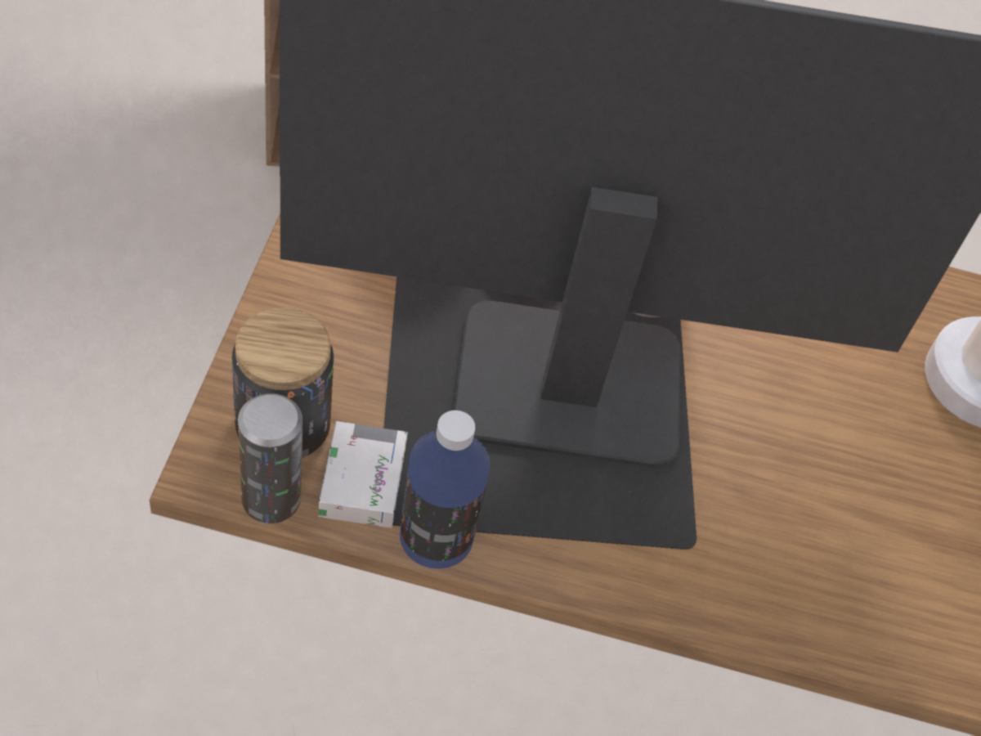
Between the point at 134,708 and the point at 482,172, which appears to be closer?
the point at 482,172

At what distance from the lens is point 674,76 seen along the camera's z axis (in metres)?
1.041

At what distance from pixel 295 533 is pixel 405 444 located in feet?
0.442

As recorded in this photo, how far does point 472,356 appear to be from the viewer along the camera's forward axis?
1361mm

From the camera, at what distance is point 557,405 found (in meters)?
1.338

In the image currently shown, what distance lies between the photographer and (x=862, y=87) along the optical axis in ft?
3.389

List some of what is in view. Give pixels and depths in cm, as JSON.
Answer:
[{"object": "monitor", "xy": [627, 185], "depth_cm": 113.6}, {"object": "box", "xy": [363, 474], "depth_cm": 124.5}]

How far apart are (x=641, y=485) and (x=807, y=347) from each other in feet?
0.859

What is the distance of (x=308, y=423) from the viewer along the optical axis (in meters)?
1.233

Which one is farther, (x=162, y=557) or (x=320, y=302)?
(x=162, y=557)

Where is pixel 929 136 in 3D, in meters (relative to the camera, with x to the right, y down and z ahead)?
(0.338, -0.178, 1.064)

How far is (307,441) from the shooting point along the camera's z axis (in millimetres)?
1256

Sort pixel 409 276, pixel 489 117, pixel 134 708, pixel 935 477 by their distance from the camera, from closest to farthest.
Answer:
pixel 489 117 < pixel 409 276 < pixel 935 477 < pixel 134 708

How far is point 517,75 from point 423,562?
43.6cm

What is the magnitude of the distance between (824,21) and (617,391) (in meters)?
0.471

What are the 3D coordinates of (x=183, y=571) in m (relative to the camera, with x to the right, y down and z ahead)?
(-0.450, 0.298, 2.027)

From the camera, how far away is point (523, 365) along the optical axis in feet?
4.468

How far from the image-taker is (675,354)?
4.571 feet
